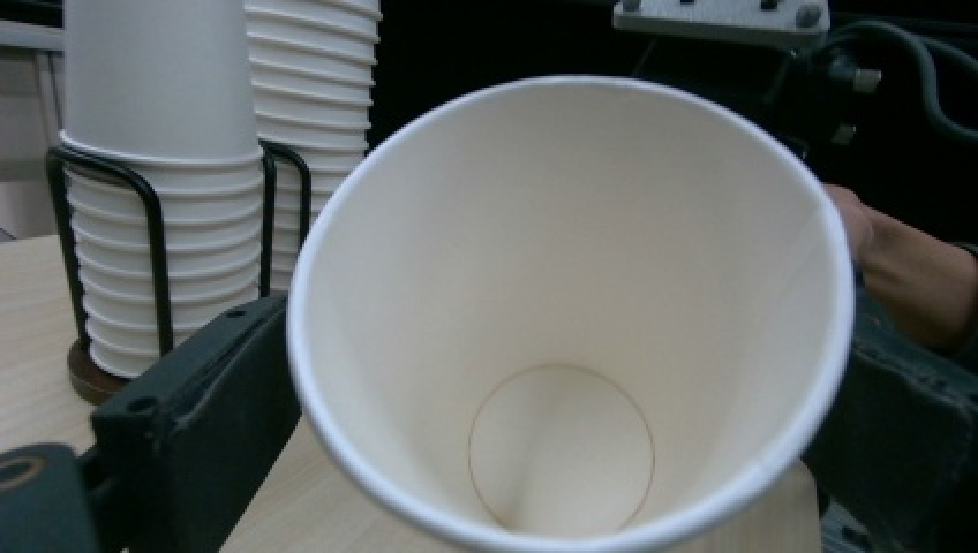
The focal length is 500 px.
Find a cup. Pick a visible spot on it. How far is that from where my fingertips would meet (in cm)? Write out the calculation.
Where the fingertips would meet: at (531, 310), depth ≈ 11.4 cm
Cup: at (573, 291), depth ≈ 11.7 cm
Forward = object depth − fingertip depth = 11.7 − 11.4 = 0.3 cm
Right of the fingertips ≈ 1.0 cm
Down from the fingertips ≈ -0.4 cm
Total distance = √(forward² + right² + down²) = √(0.3² + 1.0² + (-0.4)²) = 1.1 cm
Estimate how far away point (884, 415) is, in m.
0.065
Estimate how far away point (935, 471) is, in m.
0.061
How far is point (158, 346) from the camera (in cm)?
25.5
